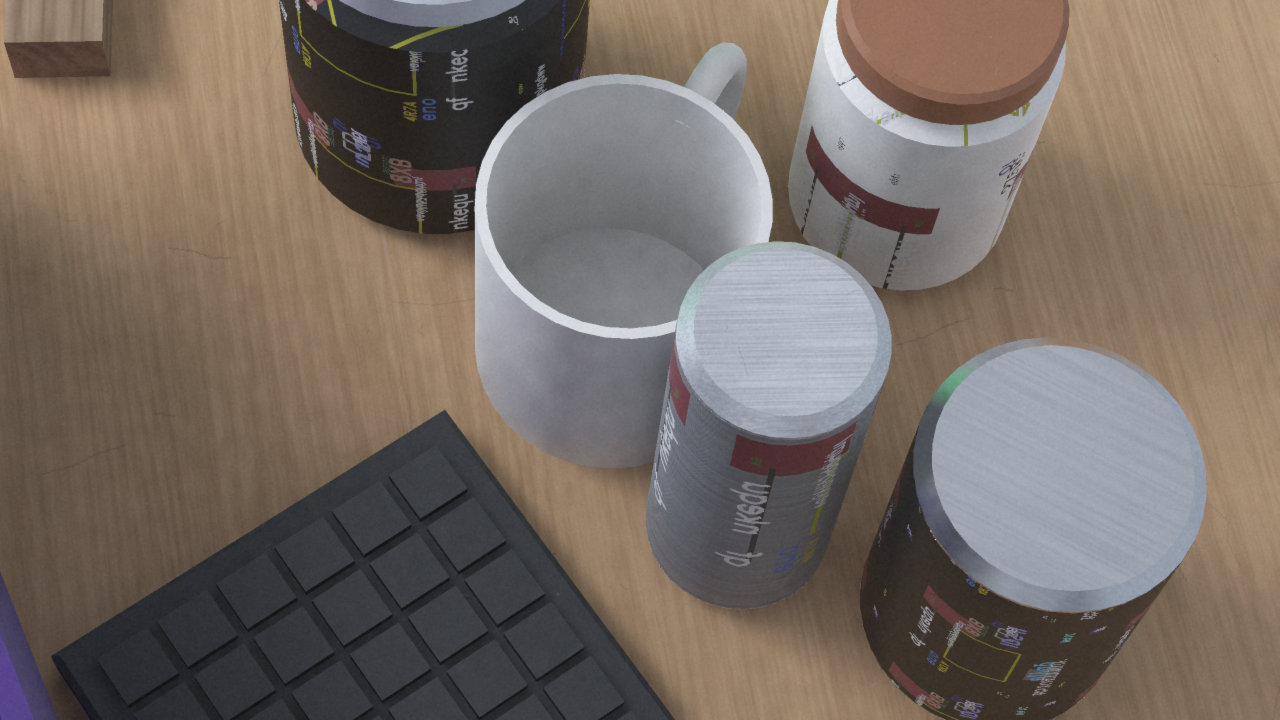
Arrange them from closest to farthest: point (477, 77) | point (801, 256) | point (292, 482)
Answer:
point (801, 256)
point (477, 77)
point (292, 482)

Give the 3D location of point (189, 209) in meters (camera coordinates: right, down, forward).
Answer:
(-0.136, -0.045, 0.801)

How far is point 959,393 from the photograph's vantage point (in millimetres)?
669

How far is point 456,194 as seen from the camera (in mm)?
774

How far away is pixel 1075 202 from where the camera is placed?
0.819 meters

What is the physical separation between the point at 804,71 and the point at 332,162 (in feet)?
0.508

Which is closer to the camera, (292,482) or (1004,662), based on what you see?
(1004,662)

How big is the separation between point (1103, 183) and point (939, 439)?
188 millimetres

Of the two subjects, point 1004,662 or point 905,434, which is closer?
point 1004,662

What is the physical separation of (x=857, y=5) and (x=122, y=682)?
0.269 metres

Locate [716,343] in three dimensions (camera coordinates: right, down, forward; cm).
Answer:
(1.9, -0.4, 64.4)

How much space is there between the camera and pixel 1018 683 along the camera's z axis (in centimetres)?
70.3

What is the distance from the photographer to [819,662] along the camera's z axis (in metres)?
0.753

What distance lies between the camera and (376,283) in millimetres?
794

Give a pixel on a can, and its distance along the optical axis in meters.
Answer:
[763,421], 0.638 meters

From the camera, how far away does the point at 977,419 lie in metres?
0.666

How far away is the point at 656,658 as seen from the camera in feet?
2.463

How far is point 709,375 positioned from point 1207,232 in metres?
0.240
